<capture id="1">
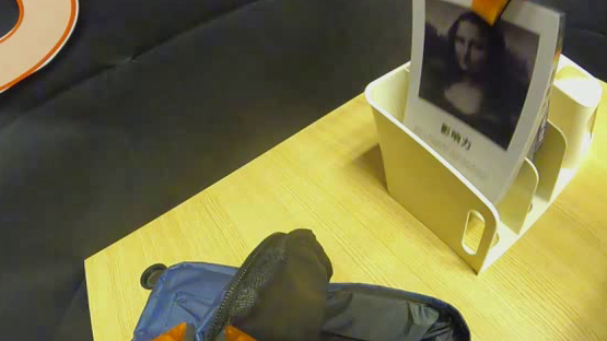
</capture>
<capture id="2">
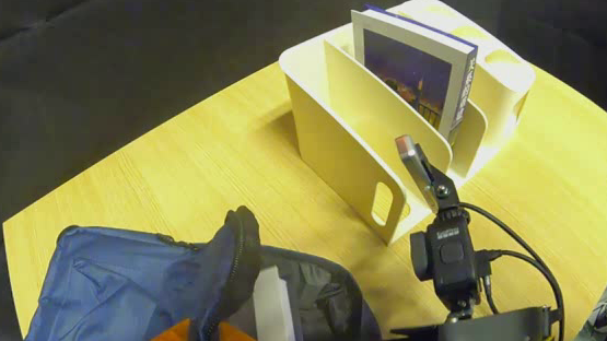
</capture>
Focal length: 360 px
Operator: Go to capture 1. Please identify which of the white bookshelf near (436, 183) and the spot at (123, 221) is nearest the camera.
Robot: white bookshelf near (436, 183)
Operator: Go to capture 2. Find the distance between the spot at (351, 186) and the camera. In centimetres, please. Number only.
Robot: 49
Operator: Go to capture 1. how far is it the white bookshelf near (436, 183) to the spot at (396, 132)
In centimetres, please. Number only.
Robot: 9
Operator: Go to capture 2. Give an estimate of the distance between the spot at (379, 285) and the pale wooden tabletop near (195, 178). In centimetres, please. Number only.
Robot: 35
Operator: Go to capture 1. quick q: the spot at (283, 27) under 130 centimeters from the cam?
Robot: Yes
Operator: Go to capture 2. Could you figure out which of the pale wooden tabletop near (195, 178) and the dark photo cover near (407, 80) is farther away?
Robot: pale wooden tabletop
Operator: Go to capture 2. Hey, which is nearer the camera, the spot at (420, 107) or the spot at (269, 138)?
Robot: spot at (420, 107)
